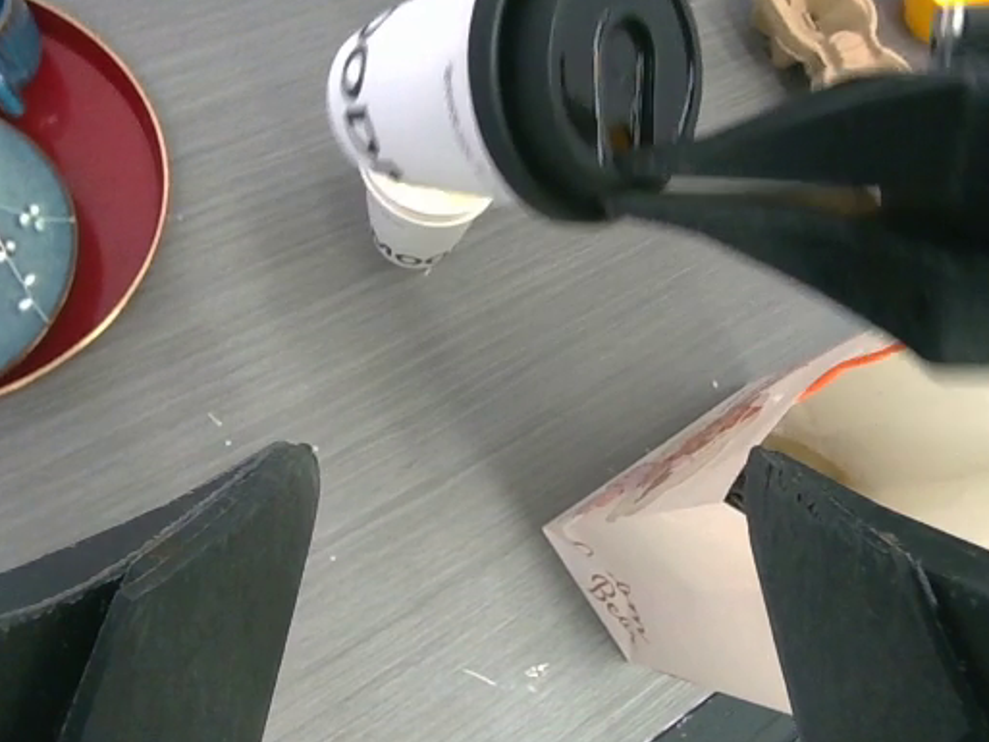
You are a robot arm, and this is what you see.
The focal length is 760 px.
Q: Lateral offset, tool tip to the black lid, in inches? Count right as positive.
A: 0.6
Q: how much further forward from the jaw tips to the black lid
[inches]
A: 4.6
